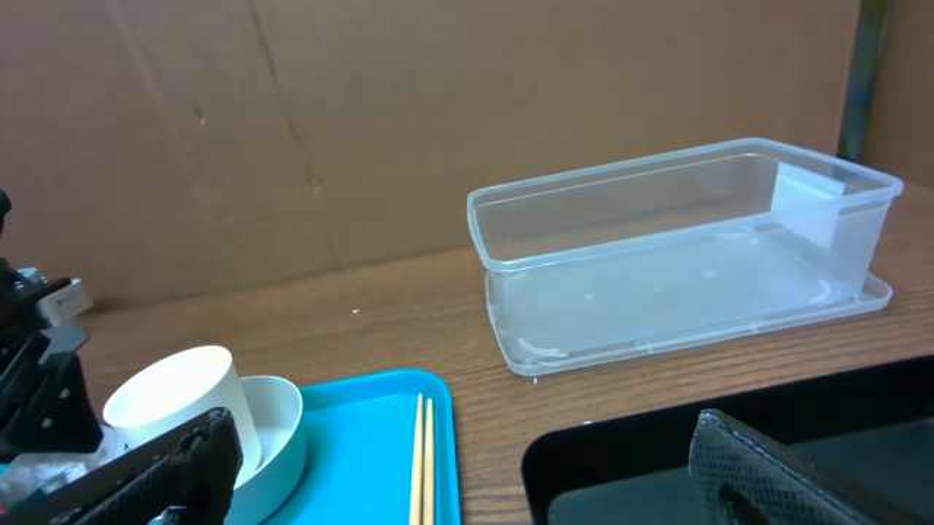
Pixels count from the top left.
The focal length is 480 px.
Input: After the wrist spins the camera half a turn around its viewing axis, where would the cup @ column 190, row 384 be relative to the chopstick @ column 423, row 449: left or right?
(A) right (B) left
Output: A
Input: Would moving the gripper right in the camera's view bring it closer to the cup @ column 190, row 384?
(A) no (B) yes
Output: A
